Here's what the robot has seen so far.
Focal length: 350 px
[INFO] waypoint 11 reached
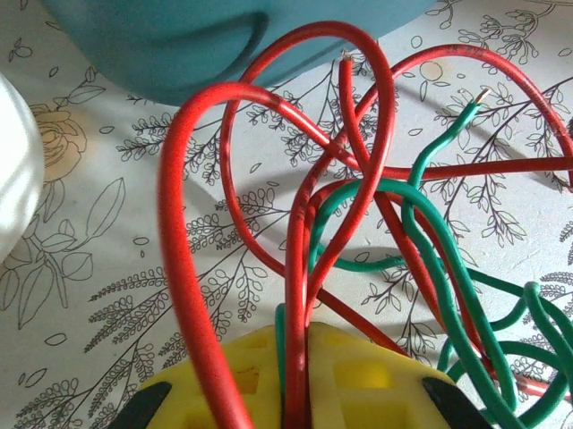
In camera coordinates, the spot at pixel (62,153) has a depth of 11.1 centimetres.
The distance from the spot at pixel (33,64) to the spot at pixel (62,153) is 3.6 centimetres.
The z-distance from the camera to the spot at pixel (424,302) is 10.6 centimetres.
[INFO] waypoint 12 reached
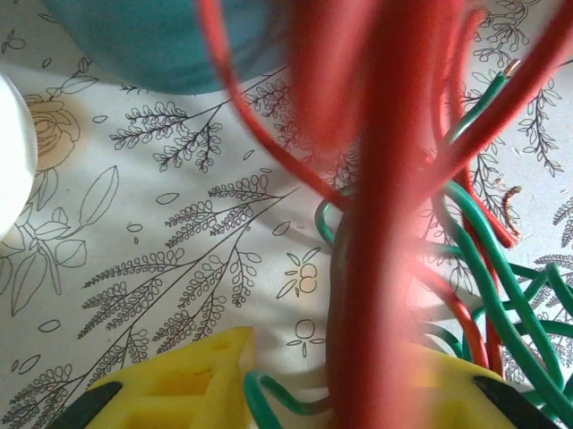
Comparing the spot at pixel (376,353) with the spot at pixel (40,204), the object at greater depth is the spot at pixel (40,204).
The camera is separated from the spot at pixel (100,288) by 9.9 centimetres.
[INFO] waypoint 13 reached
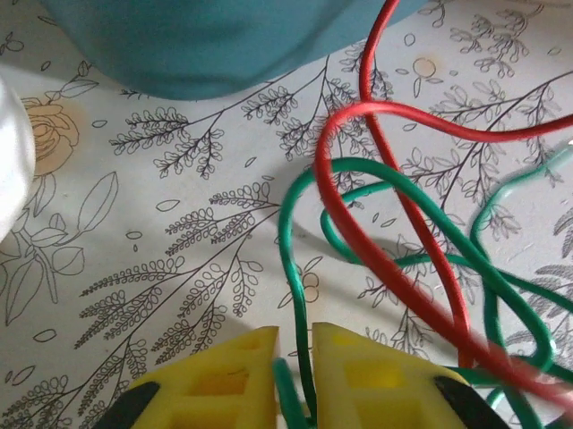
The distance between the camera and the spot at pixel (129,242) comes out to 10.2 centimetres.
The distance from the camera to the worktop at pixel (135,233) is 10.3 centimetres.
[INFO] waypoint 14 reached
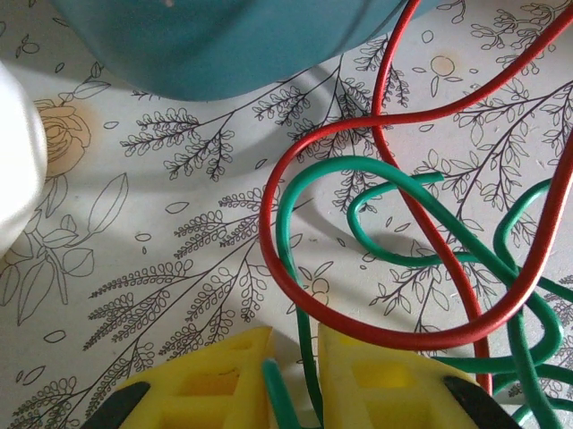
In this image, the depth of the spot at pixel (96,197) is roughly 10.5 centimetres.
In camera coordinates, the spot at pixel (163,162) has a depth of 11.0 centimetres.
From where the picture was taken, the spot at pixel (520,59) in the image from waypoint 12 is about 13.4 centimetres away.
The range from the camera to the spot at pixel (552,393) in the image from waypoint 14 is 9.6 centimetres.
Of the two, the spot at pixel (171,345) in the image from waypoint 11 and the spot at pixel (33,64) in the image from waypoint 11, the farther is the spot at pixel (33,64) in the image from waypoint 11.
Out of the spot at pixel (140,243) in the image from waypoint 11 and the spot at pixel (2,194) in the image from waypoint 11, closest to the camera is the spot at pixel (2,194) in the image from waypoint 11.
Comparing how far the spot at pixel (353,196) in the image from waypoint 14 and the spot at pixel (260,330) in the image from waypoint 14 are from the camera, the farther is the spot at pixel (353,196) in the image from waypoint 14.
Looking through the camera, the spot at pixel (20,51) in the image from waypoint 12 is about 12.0 centimetres away.
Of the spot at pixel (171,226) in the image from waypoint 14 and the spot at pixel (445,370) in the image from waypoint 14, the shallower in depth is the spot at pixel (445,370) in the image from waypoint 14.
